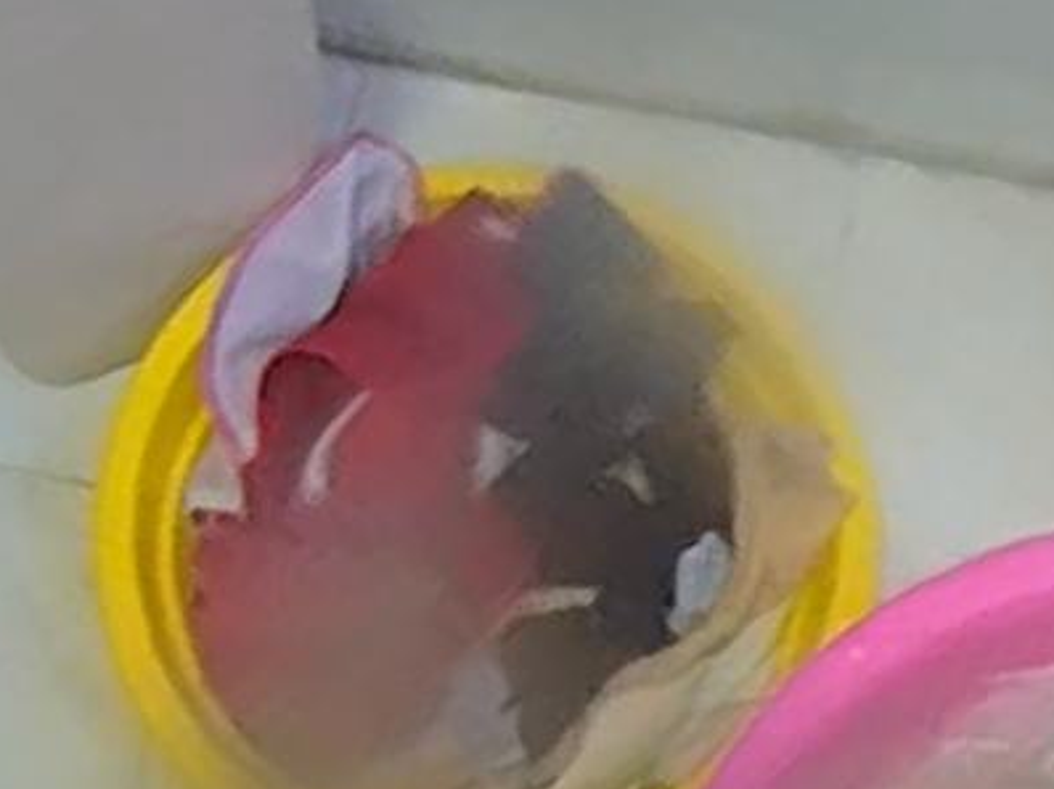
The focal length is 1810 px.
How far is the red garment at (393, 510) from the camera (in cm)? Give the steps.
Endpoints: (524, 298), (222, 710)
Actual size ≈ 25.0 cm
Size in pixels = √((524 − 222)² + (710 − 298)²) = 511 px
Distance from the camera = focal length × actual size ÷ size in pixels = 1810 × 25.0 ÷ 511 = 88.6 cm
